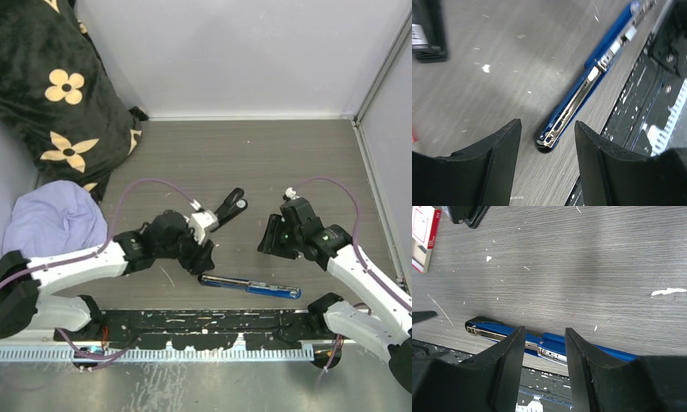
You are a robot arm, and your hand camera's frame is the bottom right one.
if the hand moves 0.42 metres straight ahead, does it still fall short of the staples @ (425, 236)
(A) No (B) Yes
(A) No

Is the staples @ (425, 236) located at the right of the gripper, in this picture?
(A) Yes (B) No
(B) No

